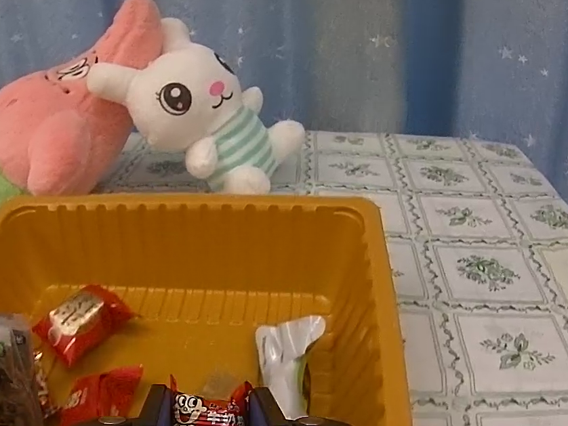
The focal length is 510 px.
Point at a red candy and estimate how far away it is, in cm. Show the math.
Location: (92, 315)
Endpoints: (51, 346), (116, 295)
Size in pixels = √((116 − 51)² + (346 − 295)²) = 83 px
True size ≈ 5.4 cm
Distance = focal length × true size ÷ size in pixels = 510 × 5.4 ÷ 83 = 33.2 cm
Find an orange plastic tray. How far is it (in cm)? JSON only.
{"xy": [212, 269], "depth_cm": 35.8}
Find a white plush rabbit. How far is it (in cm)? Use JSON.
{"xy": [186, 103], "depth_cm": 41.5}
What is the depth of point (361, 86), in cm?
57.6
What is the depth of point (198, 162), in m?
0.433
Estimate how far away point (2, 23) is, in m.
0.793
